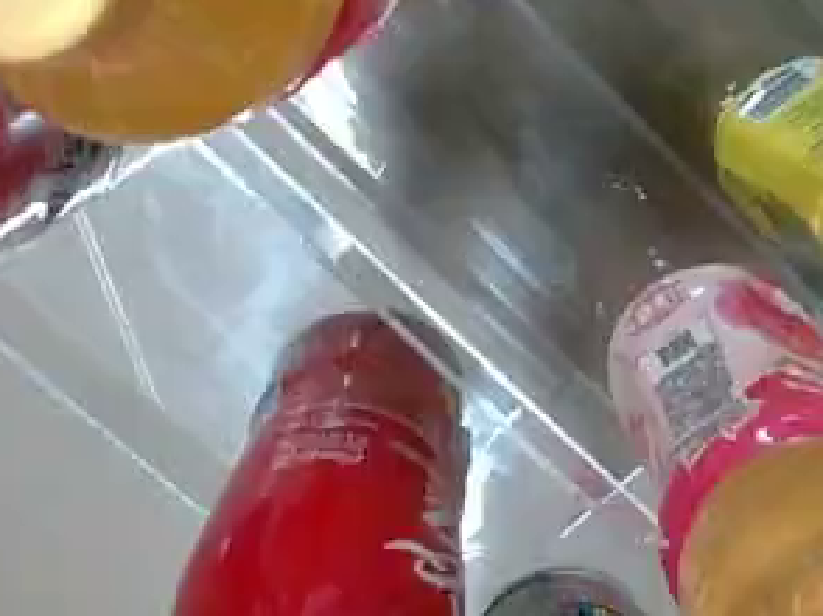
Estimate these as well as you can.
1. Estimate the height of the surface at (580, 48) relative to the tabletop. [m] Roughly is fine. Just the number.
0.00
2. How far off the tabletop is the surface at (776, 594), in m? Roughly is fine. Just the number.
0.24
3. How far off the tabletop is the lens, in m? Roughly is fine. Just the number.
0.42
